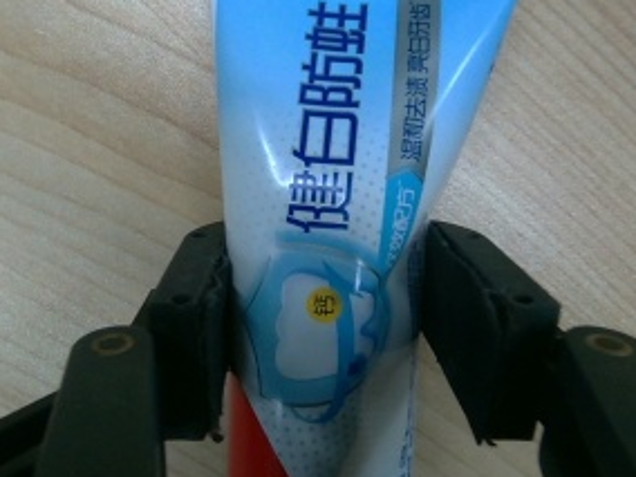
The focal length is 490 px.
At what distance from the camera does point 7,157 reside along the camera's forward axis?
0.10 m

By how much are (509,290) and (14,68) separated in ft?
0.34

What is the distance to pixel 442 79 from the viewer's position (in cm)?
7.4

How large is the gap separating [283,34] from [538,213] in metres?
0.07

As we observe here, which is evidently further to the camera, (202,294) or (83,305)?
(83,305)

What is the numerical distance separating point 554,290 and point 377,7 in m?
0.08

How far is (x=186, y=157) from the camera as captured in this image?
103mm

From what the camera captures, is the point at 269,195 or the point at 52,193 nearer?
the point at 269,195

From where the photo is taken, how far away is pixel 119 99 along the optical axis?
100 mm

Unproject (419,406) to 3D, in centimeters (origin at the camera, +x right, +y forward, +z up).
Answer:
(2.4, 11.7, -4.0)

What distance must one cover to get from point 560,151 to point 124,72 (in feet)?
0.31

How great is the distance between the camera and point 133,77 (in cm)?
9.9

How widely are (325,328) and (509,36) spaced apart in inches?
2.94

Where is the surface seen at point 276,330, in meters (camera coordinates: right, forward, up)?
(-0.006, 0.072, -0.014)

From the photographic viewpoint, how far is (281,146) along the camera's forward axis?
0.236 ft

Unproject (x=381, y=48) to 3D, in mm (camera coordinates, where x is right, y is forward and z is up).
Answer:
(9, 72, 28)

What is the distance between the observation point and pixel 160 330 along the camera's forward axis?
0.07 m

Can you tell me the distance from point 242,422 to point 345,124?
48 millimetres

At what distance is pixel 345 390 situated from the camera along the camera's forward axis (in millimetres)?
73

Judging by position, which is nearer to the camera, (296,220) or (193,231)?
(296,220)

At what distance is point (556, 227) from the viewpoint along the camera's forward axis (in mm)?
111
